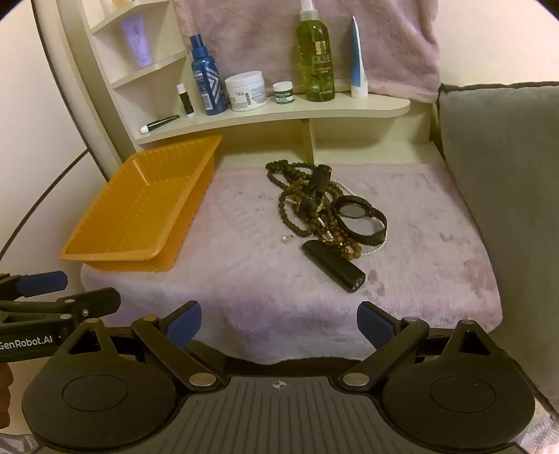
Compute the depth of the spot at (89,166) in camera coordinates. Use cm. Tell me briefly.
In camera coordinates, the spot at (89,166) has a depth of 54.4 centimeters.
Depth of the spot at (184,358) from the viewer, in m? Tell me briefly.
The distance between the lens and the spot at (184,358) is 0.064 meters.
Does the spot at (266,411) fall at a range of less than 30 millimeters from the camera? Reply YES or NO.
NO
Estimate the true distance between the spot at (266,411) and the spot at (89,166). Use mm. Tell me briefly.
The distance from the spot at (266,411) to the spot at (89,166) is 741 millimeters.
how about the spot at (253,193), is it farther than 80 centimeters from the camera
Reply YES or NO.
NO
